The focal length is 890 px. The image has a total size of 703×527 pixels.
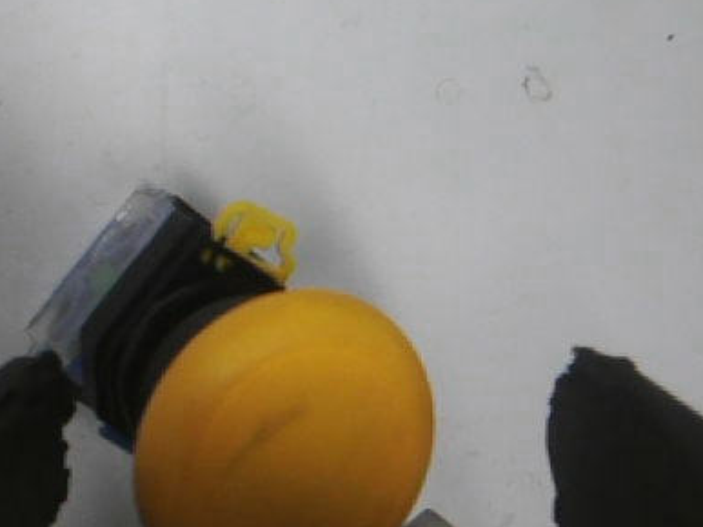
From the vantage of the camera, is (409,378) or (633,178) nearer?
(409,378)

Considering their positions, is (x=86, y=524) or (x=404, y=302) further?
(x=404, y=302)

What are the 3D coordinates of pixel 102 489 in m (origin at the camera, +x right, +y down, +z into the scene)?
(-0.048, 0.043, 0.173)

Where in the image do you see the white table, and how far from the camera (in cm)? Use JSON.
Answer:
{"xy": [333, 17], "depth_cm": 17.5}

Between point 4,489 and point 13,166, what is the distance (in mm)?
72

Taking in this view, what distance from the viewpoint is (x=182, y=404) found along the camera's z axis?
99mm

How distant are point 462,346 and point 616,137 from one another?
63 mm

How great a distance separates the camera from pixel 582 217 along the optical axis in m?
0.216

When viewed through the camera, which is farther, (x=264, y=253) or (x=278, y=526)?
(x=264, y=253)

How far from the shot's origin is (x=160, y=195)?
15.9 cm

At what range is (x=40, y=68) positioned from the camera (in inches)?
5.96

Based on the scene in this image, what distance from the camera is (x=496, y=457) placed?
219 millimetres

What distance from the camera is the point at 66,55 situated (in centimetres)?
15.3

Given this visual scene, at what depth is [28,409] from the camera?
10.5cm

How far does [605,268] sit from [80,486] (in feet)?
0.433

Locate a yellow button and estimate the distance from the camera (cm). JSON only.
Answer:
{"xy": [282, 444], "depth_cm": 10.4}

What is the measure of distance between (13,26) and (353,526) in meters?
0.099

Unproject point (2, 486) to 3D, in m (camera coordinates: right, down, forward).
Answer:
(-0.038, 0.024, 0.098)

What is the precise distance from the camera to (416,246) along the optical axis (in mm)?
196
